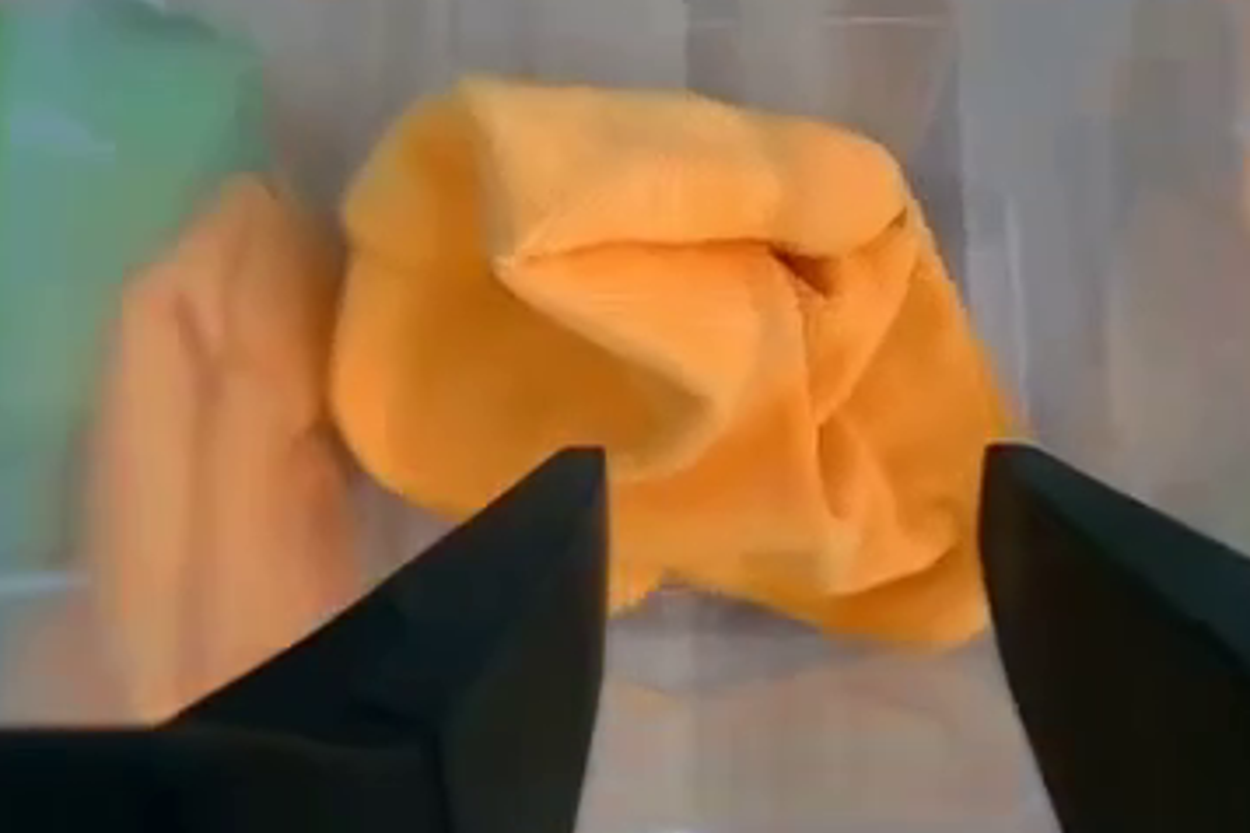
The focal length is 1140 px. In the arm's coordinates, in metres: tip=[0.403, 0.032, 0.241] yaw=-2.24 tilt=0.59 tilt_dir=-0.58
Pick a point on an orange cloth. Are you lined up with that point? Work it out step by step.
Orange cloth: at (649, 285)
Going straight down, the gripper lands at: (787, 535)
Gap right in the image ~ -0.030 m
Gap up in the image ~ 0.054 m
Image right, in the arm's axes = (cos(yaw), sin(yaw)) = (cos(-2.24), sin(-2.24)) = (-0.620, -0.784)
Image up, in the arm's axes = (-sin(yaw), cos(yaw)) = (0.784, -0.620)
Move = gap right * image right + gap up * image up = -0.030 * (-0.620, -0.784) + 0.054 * (0.784, -0.620) = (0.061, -0.010) m
Target = tip + move = (0.403, 0.032) + (0.061, -0.010) = (0.464, 0.022) m
Length of the move = sqrt(0.061**2 + (-0.010)**2) = 0.062 m
Lined up (within 0.02 m)? 0.062 >= 0.02, so no
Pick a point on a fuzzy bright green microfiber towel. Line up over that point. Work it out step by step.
Fuzzy bright green microfiber towel: at (57, 138)
Going straight down, the gripper lands at: (787, 535)
Gap right in the image ~ -0.144 m
Gap up in the image ~ 0.075 m
Image right, in the arm's axes = (cos(yaw), sin(yaw)) = (cos(-2.24), sin(-2.24)) = (-0.620, -0.784)
Image up, in the arm's axes = (-sin(yaw), cos(yaw)) = (0.784, -0.620)
Move = gap right * image right + gap up * image up = -0.144 * (-0.620, -0.784) + 0.075 * (0.784, -0.620) = (0.148, 0.066) m
Target = tip + move = (0.403, 0.032) + (0.148, 0.066) = (0.551, 0.098) m
Length of the move = sqrt(0.148**2 + 0.066**2) = 0.162 m
Lined up before moving (within 0.02 m)? 0.162 >= 0.02, so no
